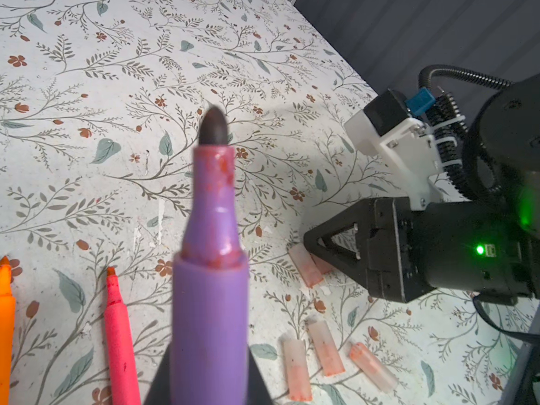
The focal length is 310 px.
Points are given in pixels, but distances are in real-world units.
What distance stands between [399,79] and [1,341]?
0.736 m

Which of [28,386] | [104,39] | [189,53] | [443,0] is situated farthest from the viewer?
[443,0]

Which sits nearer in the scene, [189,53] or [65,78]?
[65,78]

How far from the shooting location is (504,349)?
0.407 meters

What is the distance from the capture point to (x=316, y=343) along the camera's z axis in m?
0.270

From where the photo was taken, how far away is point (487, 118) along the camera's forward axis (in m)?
0.179

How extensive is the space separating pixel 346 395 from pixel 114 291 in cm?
19.2

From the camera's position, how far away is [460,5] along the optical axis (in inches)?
23.41

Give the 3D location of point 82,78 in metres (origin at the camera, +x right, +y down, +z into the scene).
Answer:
(-0.193, -0.120, 0.284)

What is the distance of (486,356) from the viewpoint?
0.385 m

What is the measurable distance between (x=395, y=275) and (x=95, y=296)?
0.202 meters

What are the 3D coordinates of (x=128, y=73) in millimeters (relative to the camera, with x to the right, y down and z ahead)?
(-160, -137, 322)

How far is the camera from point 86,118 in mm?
262

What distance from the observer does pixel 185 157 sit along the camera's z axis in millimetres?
303

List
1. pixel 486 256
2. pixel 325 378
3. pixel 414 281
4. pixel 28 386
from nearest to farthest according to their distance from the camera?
pixel 28 386
pixel 486 256
pixel 414 281
pixel 325 378

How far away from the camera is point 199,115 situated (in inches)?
13.69

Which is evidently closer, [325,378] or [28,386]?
[28,386]

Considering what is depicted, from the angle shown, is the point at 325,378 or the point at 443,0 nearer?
the point at 325,378

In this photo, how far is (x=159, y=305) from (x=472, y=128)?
8.85 inches

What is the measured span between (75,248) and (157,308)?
0.233 ft

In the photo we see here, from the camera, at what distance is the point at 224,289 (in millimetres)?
54

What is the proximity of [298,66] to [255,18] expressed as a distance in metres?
0.129

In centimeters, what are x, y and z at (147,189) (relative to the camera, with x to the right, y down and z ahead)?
(-10.9, -1.0, 26.0)
